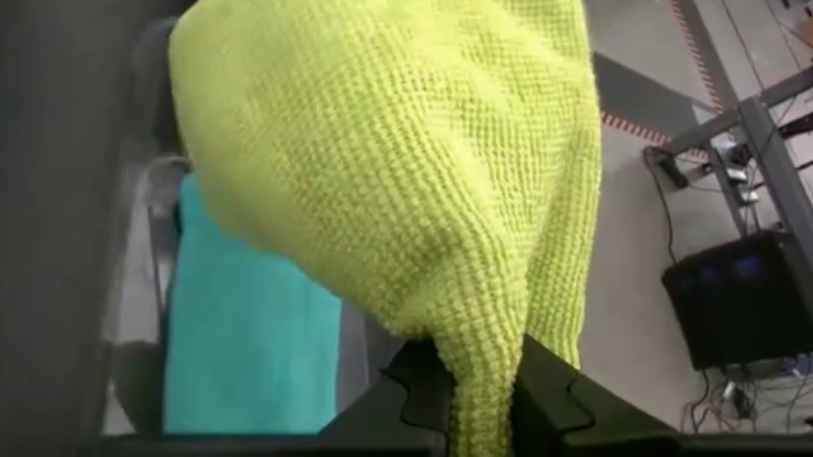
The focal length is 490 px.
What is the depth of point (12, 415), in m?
0.224
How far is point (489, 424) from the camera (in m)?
0.074
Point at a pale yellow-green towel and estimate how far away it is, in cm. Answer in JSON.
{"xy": [388, 97], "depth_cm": 9.1}
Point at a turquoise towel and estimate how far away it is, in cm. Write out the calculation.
Position in the image: (254, 320)
Opposite edges: (173, 304), (340, 314)
Apparent span = sqrt((340 - 173)**2 + (314 - 304)**2) = 167 px
Physical span ~ 8.3 cm
Depth = focal length * physical span / apparent span = 490 * 8.3 / 167 = 24.4 cm
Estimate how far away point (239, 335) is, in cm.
23.6
